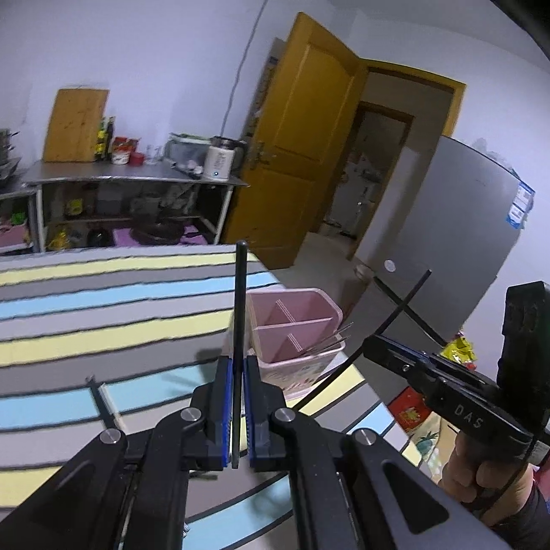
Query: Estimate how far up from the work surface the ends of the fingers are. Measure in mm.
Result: 223 mm
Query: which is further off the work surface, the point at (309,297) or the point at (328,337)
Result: the point at (309,297)
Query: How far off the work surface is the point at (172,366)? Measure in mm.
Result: 0 mm
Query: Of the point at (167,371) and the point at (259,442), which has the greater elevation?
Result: the point at (259,442)
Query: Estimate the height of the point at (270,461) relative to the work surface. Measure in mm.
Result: 252 mm
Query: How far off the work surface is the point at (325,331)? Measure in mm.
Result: 100 mm
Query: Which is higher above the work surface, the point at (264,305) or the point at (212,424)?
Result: the point at (212,424)
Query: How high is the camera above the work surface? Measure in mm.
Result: 326 mm
